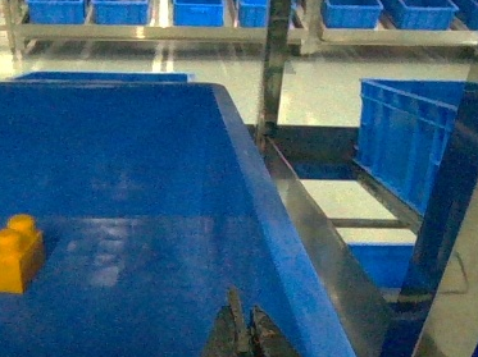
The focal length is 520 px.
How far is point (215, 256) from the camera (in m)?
0.486
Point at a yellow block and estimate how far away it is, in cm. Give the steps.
Location: (14, 255)
Edge pixels: (16, 215), (16, 293)
Size in pixels = 293 - 215 = 78 px
Actual size ≈ 7.8 cm
Distance from the camera = focal length × actual size / size in pixels = 520 × 7.8 / 78 = 52.0 cm
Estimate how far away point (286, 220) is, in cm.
28.3
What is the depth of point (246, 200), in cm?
32.6
